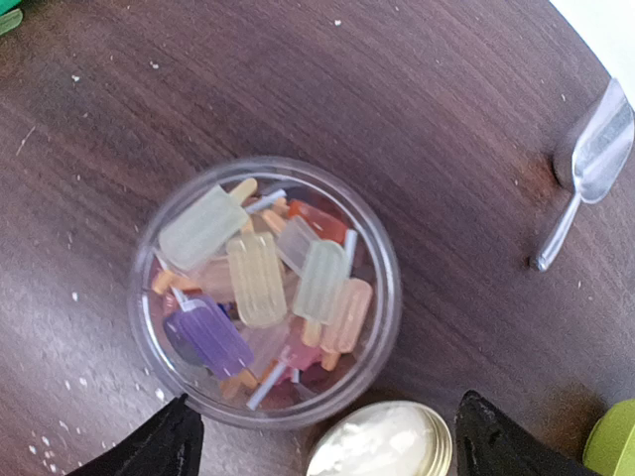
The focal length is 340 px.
| point column 134, row 374-point column 292, row 294 closer to camera | Point column 292, row 294. |
| point column 393, row 193-point column 99, row 292 closer to camera | Point column 99, row 292. |
| point column 183, row 54-point column 485, row 297 closer to camera | Point column 183, row 54. |
| measured depth of point column 185, row 454 | 8cm. |
